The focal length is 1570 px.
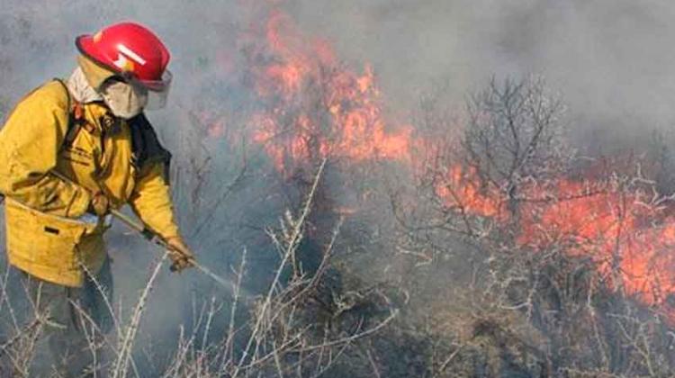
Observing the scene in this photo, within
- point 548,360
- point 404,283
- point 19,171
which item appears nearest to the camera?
point 19,171

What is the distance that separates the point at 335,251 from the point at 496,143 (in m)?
1.74

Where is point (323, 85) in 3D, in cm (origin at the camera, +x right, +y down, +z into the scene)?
(-13, -97, 1476)

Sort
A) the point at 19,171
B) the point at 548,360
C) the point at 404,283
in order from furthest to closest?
the point at 404,283, the point at 548,360, the point at 19,171

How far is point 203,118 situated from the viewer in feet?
42.9

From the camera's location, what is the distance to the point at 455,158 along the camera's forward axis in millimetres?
12875

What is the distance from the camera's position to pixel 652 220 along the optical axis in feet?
36.6

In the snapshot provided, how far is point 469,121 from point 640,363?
521cm

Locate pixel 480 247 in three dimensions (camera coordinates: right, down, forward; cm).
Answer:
(103, 42, 1135)

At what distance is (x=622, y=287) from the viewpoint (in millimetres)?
8641

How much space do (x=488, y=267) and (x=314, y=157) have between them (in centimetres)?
222

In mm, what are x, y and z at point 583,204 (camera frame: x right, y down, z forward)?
(1868, 120, 11953)

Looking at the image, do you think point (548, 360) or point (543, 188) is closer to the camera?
point (548, 360)

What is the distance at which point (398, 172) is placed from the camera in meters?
13.5

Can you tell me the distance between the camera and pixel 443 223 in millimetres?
11367

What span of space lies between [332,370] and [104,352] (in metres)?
1.59

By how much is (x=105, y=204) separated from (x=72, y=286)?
0.42 meters

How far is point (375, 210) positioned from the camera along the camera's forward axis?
1287cm

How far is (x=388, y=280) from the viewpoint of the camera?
11.2 meters

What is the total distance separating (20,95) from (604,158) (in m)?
5.10

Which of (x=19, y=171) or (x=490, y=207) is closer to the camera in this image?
(x=19, y=171)

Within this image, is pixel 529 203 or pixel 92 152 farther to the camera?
pixel 529 203

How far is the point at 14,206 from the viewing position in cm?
637
